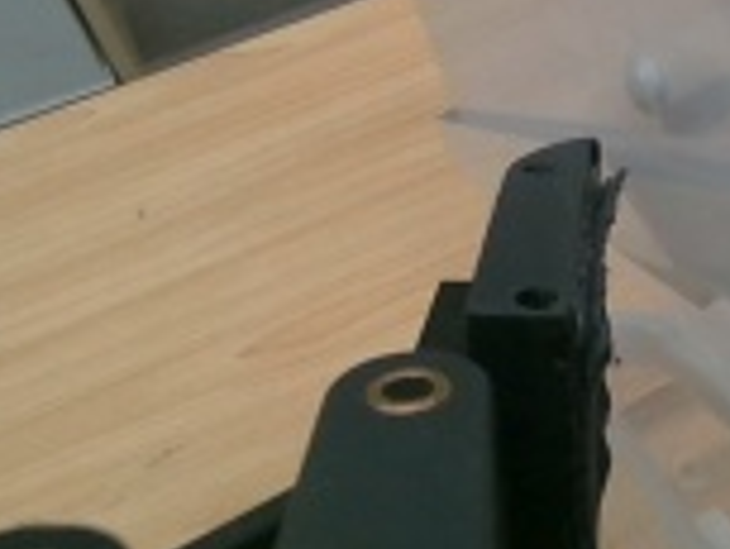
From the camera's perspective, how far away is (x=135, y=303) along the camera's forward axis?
0.383 metres

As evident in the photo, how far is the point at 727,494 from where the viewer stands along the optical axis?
0.267 meters

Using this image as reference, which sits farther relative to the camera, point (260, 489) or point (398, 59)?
point (398, 59)

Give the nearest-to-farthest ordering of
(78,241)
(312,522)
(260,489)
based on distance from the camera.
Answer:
(312,522)
(260,489)
(78,241)

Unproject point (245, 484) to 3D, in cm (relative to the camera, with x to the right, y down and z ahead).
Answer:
(-3.1, 5.9, 31.7)

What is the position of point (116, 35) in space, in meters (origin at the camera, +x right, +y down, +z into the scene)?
(-0.323, -0.325, 1.486)

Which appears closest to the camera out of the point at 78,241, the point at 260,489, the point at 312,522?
the point at 312,522

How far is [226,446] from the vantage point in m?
0.329

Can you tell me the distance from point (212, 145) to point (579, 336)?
368mm

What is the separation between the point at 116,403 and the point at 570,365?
0.959ft

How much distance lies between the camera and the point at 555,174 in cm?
10.0

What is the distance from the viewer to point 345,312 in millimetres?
352

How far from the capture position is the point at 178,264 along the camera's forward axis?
0.390 m

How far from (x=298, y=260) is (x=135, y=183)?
9.0 centimetres

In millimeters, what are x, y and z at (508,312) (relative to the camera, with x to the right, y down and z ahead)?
(11, 3, 78)

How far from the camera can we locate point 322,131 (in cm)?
42.2

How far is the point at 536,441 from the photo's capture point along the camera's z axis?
79 millimetres

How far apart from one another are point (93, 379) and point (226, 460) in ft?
0.205

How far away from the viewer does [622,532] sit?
26.9 centimetres

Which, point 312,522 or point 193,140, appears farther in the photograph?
point 193,140

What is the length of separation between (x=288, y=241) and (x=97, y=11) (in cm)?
116.5

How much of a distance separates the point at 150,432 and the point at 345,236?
0.089 metres
